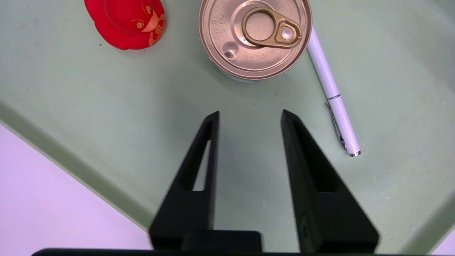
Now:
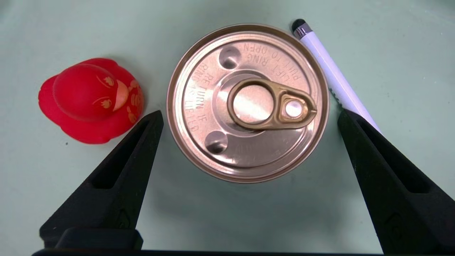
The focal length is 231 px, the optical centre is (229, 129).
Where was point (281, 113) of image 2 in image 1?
[278, 36]
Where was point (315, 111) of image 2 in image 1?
[300, 37]
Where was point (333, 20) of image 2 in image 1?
out of view
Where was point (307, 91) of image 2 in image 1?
[298, 23]
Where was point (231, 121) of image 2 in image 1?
[242, 36]
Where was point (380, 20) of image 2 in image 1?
out of view
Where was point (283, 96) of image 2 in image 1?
[281, 23]
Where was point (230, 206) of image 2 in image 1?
[227, 107]
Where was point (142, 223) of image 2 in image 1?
[159, 113]
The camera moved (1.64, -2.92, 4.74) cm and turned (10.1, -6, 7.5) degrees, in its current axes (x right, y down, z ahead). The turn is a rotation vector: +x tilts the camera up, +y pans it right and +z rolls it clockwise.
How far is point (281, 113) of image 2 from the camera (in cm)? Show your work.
In image 1: (278, 36)
Lens distortion: small
With the camera's turn undone = (278, 36) rotated by (-10.1, 6, -7.5) degrees = (291, 72)
Shift in y = 72 - 113 = -41 px
Pixels from centre = 72 - 129 = -57 px
Depth = (focal length * move down - pixels from centre * move ahead) / shift = (231 * (-2.92) - (-57) * 4.74) / (-41) = (-674.52 - (-270.18)) / (-41) = -404.34 / (-41) = 9.9 cm
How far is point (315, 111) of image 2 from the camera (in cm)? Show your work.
In image 1: (300, 37)
Lens distortion: small
With the camera's turn undone = (300, 37) rotated by (-10.1, 6, -7.5) degrees = (313, 69)
Shift in y = 69 - 111 = -42 px
Pixels from centre = 69 - 129 = -60 px
Depth = (focal length * move down - pixels from centre * move ahead) / shift = (231 * (-2.92) - (-60) * 4.74) / (-42) = (-674.52 - (-284.4)) / (-42) = -390.12 / (-42) = 9.3 cm
